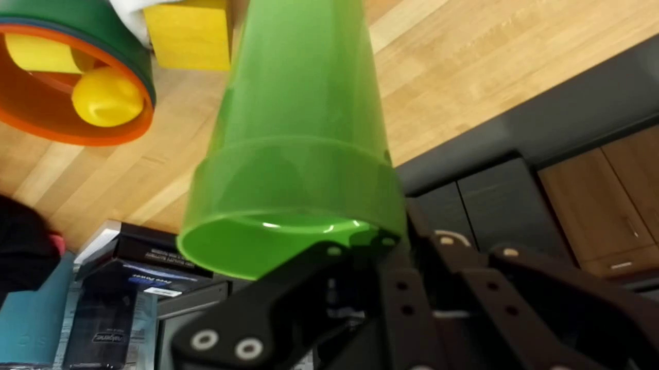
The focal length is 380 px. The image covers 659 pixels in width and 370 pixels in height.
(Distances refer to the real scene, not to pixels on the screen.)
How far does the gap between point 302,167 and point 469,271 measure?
56mm

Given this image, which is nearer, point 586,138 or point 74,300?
point 74,300

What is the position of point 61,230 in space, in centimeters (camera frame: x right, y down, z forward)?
(-40.3, 6.8, 56.8)

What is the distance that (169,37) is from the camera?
25.3cm

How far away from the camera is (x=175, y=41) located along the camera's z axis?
10.08 inches

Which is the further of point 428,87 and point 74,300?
point 74,300

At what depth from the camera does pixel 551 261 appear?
0.116m

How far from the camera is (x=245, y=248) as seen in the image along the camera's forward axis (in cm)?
17.4

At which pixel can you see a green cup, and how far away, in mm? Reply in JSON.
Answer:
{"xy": [304, 103], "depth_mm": 132}

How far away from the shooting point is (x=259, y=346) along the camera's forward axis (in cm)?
8.4

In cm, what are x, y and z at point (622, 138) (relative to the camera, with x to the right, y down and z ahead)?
(162.5, -26.0, 210.1)

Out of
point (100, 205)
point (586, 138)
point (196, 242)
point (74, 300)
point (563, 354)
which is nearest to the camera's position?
point (563, 354)

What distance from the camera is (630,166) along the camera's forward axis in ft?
6.512

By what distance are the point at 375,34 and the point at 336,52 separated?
0.197 meters

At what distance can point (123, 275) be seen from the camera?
1.985 feet

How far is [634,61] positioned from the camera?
1.724 metres

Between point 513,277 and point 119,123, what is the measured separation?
11.98 inches

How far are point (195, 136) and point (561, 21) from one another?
0.375 metres
